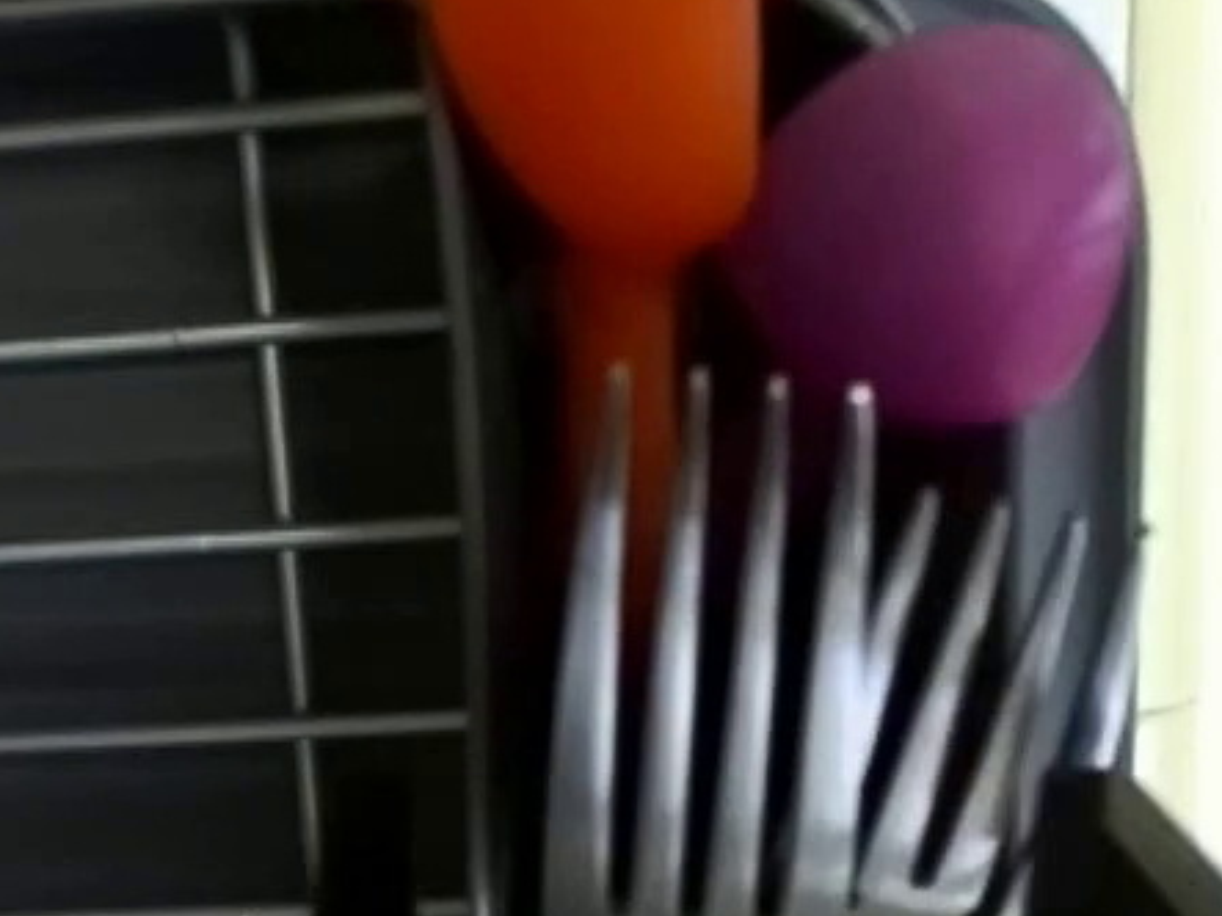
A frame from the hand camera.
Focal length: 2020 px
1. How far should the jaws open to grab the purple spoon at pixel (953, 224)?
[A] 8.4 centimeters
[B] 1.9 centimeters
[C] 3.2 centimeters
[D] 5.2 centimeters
C
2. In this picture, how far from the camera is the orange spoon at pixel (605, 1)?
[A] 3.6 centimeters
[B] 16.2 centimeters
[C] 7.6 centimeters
B
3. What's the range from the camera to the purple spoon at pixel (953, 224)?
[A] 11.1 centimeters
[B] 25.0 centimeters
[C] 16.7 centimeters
C
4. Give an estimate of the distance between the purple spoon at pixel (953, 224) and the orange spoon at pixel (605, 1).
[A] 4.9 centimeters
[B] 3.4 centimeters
B
